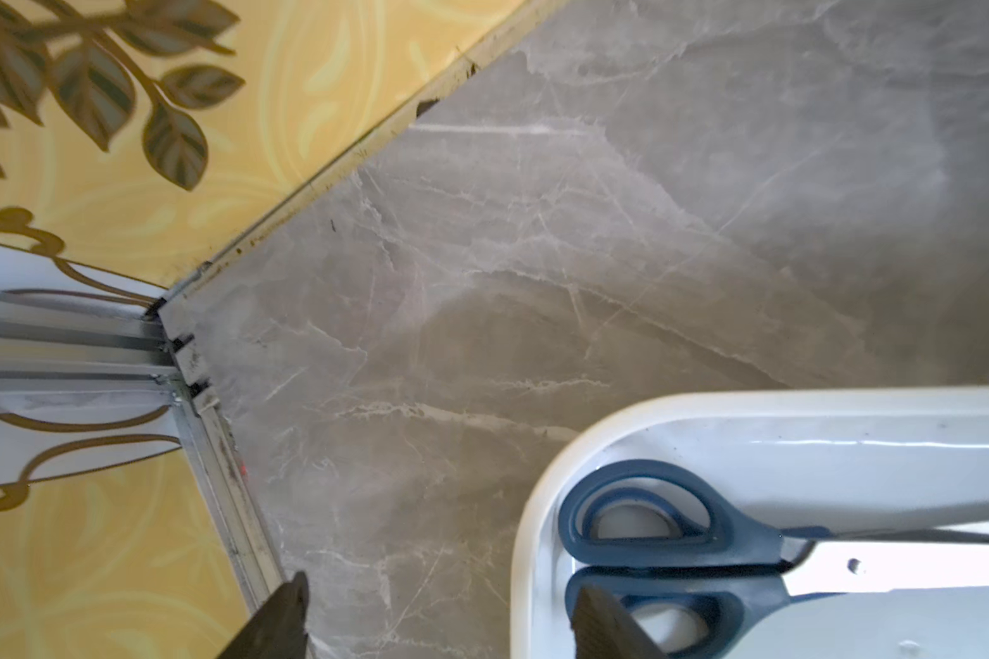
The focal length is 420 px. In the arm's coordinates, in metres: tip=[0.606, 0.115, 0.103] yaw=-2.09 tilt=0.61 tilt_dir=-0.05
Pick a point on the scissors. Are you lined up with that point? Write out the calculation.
Scissors: pixel (727, 571)
Where the gripper would land if it went straight down: (498, 508)
Error right in the picture ≈ 0.080 m
Error up in the picture ≈ -0.011 m
Picture right, in the arm's axes = (cos(yaw), sin(yaw)) = (cos(-2.09), sin(-2.09)) = (-0.496, -0.868)
Picture up, in the arm's axes = (-sin(yaw), cos(yaw)) = (0.868, -0.496)
Move = error right · picture right + error up · picture up = 0.080 · (-0.496, -0.868) + (-0.011) · (0.868, -0.496) = (-0.049, -0.064) m
New position = tip + move = (0.606, 0.115) + (-0.049, -0.064) = (0.557, 0.051) m
Length of the move = √((-0.049)² + (-0.064)²) = 0.081 m
Lined up (within 0.02 m)? 0.081 ≥ 0.02, so no
